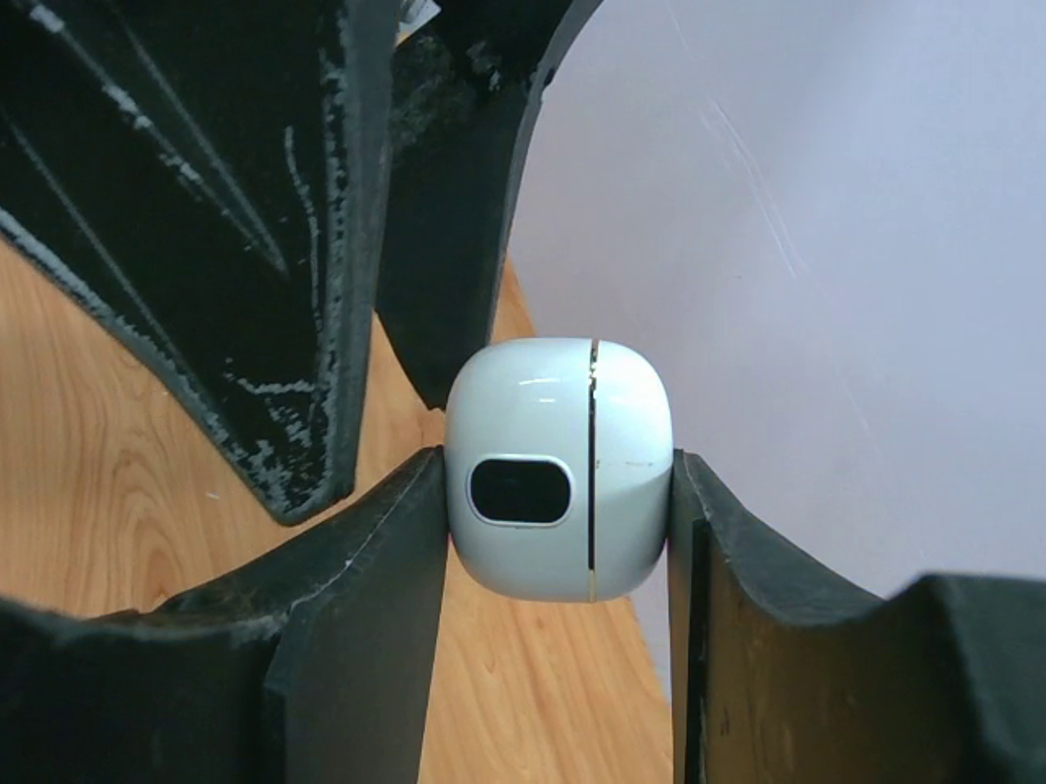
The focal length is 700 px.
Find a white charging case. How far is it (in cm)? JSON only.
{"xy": [556, 415], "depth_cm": 12.7}
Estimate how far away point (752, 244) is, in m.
0.486
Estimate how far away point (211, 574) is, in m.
0.372
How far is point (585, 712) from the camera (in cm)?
49.5
